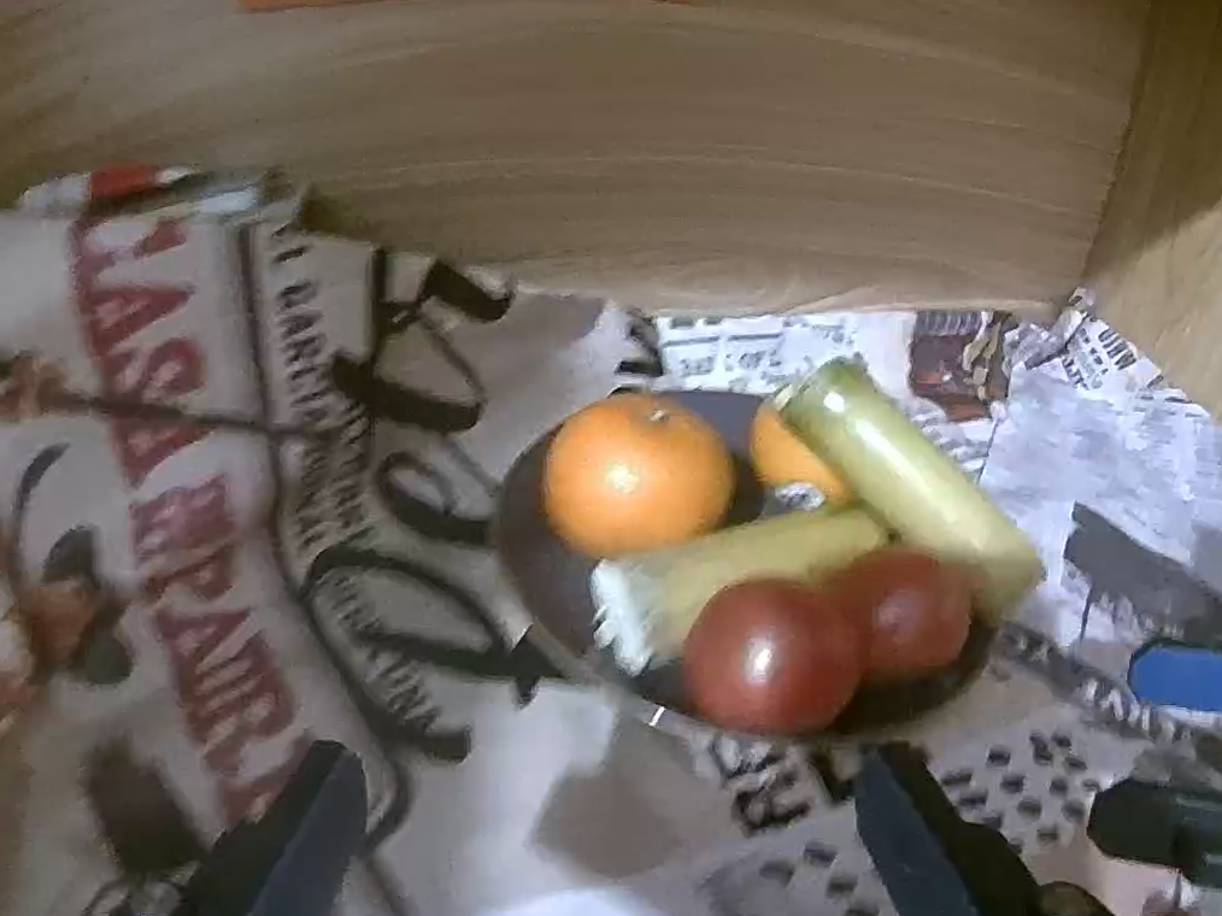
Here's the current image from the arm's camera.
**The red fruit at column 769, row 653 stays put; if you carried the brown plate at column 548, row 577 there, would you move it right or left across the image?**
right

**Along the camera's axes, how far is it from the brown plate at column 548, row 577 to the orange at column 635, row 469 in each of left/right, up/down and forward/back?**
right 29 mm, up 36 mm, back 11 mm

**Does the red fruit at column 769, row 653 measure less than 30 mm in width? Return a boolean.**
false

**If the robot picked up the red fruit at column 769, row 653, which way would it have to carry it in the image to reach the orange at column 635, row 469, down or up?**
up

